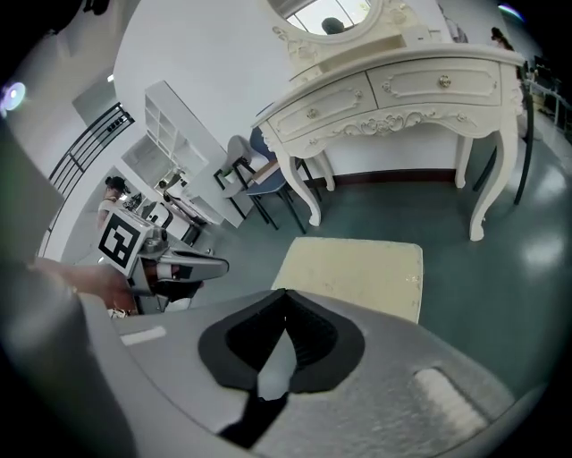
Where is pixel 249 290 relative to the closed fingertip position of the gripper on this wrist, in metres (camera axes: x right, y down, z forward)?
(-0.274, 0.430, 0.820)

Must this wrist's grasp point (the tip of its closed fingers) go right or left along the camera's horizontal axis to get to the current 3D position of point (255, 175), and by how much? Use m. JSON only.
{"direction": "left", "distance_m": 0.225}

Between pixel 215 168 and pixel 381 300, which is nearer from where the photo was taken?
pixel 381 300

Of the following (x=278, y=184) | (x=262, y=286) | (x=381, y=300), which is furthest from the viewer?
(x=262, y=286)

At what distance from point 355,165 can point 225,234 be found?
1603 mm

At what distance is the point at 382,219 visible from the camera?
71.7cm

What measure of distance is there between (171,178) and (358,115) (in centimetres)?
284.3

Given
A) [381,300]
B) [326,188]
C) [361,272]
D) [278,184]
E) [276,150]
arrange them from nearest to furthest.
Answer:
[381,300]
[361,272]
[276,150]
[278,184]
[326,188]

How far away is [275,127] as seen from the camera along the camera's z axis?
1.566 feet

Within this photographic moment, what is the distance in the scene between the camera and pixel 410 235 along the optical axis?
0.572m

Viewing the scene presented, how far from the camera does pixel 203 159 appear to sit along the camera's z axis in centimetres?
120.5

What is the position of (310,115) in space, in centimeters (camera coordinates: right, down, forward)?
(7.6, -36.2, 37.2)

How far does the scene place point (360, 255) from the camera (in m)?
0.285

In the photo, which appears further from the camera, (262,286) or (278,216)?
(278,216)

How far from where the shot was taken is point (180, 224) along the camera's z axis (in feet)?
7.117

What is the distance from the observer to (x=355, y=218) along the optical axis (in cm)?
82.6

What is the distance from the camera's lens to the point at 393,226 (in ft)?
2.143

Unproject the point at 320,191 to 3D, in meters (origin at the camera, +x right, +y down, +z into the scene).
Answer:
(0.293, -0.300, 1.171)

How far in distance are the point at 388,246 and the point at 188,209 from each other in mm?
2943

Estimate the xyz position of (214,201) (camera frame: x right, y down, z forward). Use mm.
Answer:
(-778, -252, 1332)

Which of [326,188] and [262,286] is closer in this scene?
[262,286]

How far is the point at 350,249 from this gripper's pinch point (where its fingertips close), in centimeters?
25.6

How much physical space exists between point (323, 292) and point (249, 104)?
4.006 ft

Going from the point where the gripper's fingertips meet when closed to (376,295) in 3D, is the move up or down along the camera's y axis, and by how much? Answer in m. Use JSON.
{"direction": "down", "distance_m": 0.085}

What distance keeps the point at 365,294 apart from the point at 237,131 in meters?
1.432

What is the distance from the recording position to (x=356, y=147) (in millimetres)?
762

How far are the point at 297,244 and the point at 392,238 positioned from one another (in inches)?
23.03
